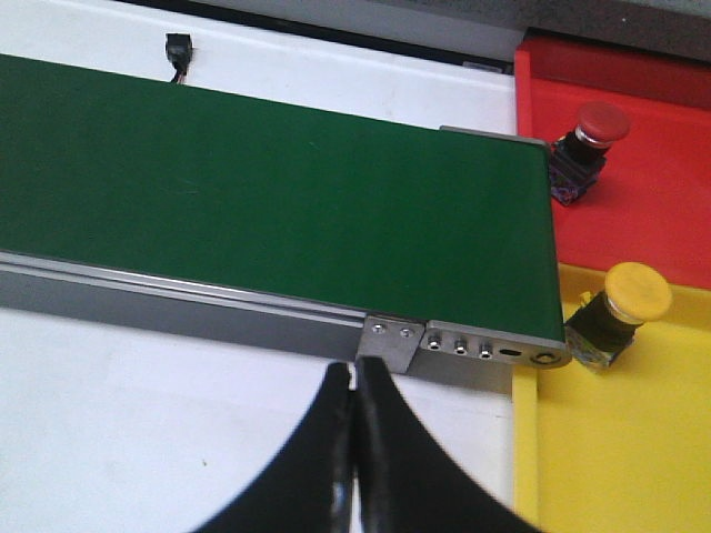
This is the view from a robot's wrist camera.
The spot at (497,510) nearer to the lens than the spot at (686,376)? -> yes
The spot at (128,214) nearer to the lens than the spot at (398,41)? -> yes
The spot at (146,110) nearer to the lens than the spot at (343,77)? -> yes
What distance separates the spot at (546,258) from the camera? Use a full sentence. -> The spot at (546,258) appears at a camera distance of 32.6 cm.
The spot at (546,258) and the spot at (146,110): distance? Use a full sentence. -> A straight line from the spot at (546,258) to the spot at (146,110) would be 26.9 cm long.
The spot at (497,510) to the spot at (343,77), how far? Use a full sentence. -> In the real scene, the spot at (497,510) and the spot at (343,77) are separated by 48.1 cm, point to point.
Please compute the straight-line distance between the spot at (128,214) and the spot at (686,376). Use a full sentence. -> The spot at (128,214) and the spot at (686,376) sit about 36.7 cm from each other.
